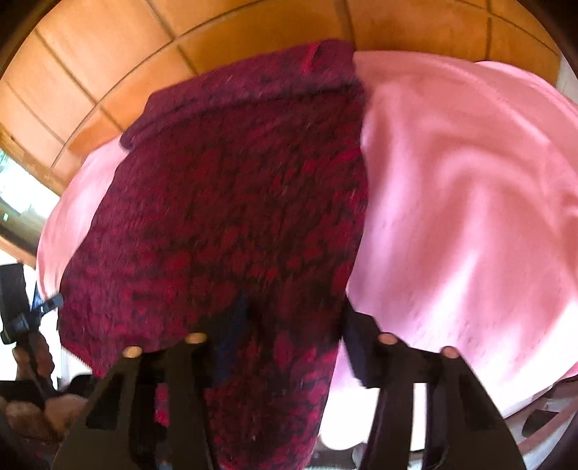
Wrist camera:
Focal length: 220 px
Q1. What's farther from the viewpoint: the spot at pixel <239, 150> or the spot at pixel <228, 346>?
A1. The spot at pixel <239, 150>, by depth.

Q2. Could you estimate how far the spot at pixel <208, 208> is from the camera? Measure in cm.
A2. 18.0cm, roughly.

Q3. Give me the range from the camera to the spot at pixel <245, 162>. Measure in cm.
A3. Its depth is about 19.1cm.

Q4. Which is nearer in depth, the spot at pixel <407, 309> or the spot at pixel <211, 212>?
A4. The spot at pixel <407, 309>, it seems.

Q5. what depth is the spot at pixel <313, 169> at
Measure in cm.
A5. Maybe 16.4cm.

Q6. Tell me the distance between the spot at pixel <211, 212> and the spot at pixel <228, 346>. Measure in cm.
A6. My estimate is 12.3cm.

